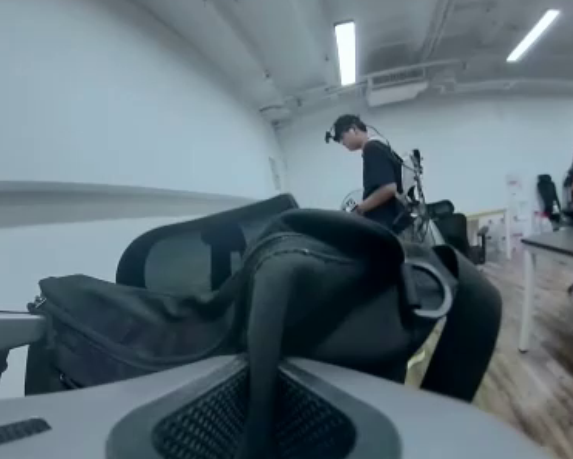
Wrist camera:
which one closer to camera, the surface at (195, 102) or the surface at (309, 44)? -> the surface at (195, 102)
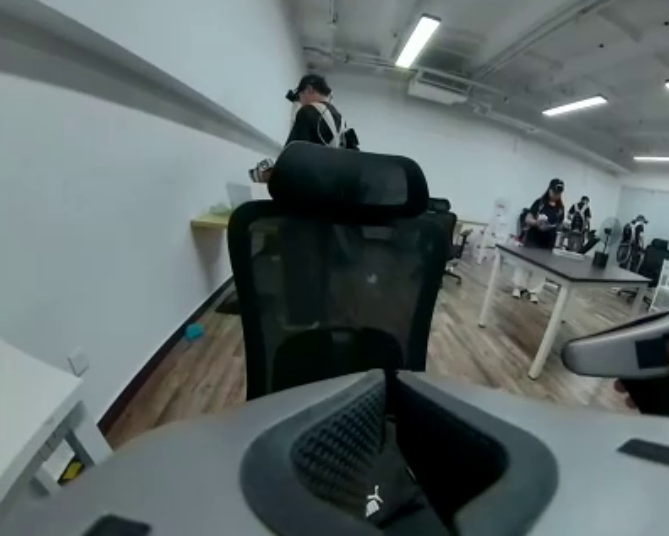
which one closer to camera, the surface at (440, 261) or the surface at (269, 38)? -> the surface at (440, 261)
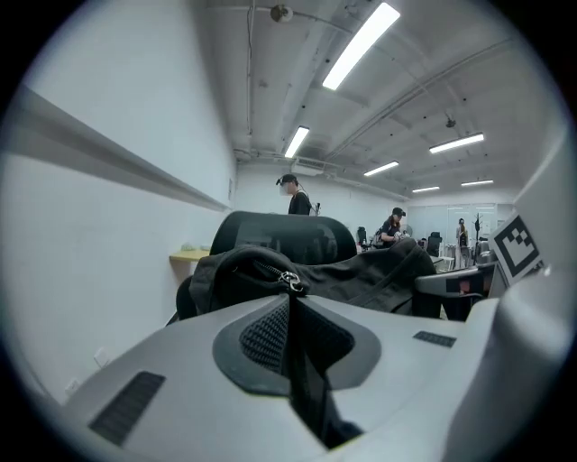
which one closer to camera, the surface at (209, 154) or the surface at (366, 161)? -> the surface at (209, 154)
